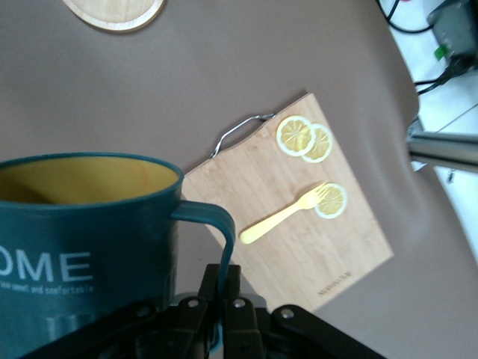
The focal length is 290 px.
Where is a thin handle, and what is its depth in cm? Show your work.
Position in the image: (255, 232)
Edge pixels: (241, 240), (298, 207)
Apparent size = √((298 − 241)² + (240 − 207)²) = 66 px
True size ≈ 10.3 cm
Depth = focal length × true size / apparent size = 290 × 10.3 / 66 = 45.3 cm
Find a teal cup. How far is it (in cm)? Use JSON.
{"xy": [88, 220], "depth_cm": 8.7}
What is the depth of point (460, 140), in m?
0.399
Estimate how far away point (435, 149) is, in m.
0.431
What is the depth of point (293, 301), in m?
0.499
